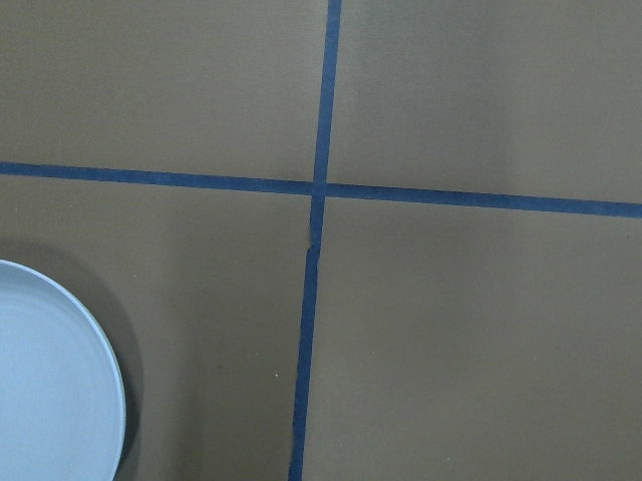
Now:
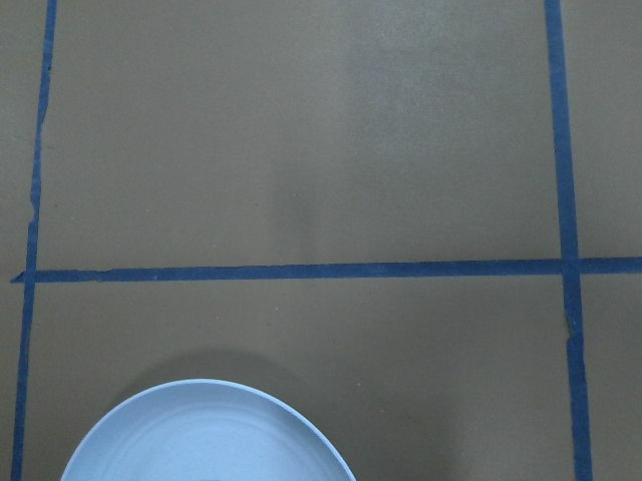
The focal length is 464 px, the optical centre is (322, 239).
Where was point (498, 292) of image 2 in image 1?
[259, 205]
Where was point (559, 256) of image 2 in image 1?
[311, 179]
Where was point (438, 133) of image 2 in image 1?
[228, 62]
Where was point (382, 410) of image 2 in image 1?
[152, 298]
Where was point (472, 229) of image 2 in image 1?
[246, 151]
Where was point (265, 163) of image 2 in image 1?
[73, 71]
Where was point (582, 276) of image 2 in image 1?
[327, 198]
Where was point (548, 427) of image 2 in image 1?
[283, 319]
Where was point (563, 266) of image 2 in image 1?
[313, 188]
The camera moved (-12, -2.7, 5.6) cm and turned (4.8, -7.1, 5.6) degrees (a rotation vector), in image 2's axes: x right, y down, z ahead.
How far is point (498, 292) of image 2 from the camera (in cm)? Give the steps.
Match in image 1: (259, 205)
Lens distortion: small
With the camera's turn undone = (259, 205) rotated by (-4.8, 7.1, -5.6) degrees = (316, 247)
Parallax in x = 316 - 498 = -182 px
Pixels from centre = 316 - 322 = -6 px
Depth = (focal length · move right - pixels from centre · move ahead) / parallax = (464 · (-12) - (-6) · 5.6) / (-182) = (-5568 - (-33.6)) / (-182) = -5534.4 / (-182) = 30.4 cm
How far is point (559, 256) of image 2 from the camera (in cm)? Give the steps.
Match in image 1: (311, 179)
Lens distortion: small
With the camera's turn undone = (311, 179) rotated by (-4.8, 7.1, -5.6) degrees = (365, 217)
Parallax in x = 365 - 559 = -194 px
Pixels from centre = 365 - 322 = 43 px
Depth = (focal length · move right - pixels from centre · move ahead) / parallax = (464 · (-12) - 43 · 5.6) / (-194) = (-5568 - 240.8) / (-194) = -5808.8 / (-194) = 29.9 cm
